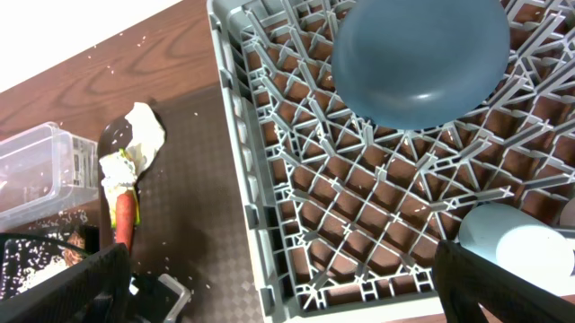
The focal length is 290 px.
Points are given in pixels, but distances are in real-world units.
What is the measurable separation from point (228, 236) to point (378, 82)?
306mm

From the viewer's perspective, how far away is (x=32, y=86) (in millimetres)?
668

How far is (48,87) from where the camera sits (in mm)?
652

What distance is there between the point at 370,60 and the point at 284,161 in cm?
18.6

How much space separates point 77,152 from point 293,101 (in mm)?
388

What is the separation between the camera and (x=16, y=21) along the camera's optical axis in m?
0.543

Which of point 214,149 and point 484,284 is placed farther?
point 214,149

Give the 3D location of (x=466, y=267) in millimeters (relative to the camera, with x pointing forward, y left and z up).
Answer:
(79, -50, -30)

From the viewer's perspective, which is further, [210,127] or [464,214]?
[210,127]

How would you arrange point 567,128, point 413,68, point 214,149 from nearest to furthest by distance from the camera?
point 413,68
point 567,128
point 214,149

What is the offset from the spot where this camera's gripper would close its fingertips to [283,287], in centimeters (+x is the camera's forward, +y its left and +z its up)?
(29.2, 0.1, -13.5)

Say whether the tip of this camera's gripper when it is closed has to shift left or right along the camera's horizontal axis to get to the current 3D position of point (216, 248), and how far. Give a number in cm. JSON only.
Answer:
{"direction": "left", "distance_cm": 10.5}

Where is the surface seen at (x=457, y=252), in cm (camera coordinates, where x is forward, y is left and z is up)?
(8.5, -5.1, -2.7)

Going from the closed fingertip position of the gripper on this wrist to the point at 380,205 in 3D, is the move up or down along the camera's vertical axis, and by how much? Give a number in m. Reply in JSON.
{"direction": "down", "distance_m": 0.025}

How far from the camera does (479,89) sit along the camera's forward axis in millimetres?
301

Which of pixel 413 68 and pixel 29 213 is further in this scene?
pixel 29 213

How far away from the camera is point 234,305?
0.426m

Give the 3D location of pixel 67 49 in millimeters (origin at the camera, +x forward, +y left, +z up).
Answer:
(631, 474, 241)

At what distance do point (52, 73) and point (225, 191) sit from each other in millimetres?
534

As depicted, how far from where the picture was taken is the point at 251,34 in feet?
1.604

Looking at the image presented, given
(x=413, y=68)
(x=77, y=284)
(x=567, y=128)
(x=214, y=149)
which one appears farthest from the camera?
(x=214, y=149)

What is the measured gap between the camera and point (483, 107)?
1.212ft

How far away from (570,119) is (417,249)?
9.09 inches

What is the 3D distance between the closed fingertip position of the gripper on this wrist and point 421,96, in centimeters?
27.5

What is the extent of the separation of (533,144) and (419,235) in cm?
17.4

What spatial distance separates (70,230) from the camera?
1.766ft

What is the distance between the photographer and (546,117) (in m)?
0.350
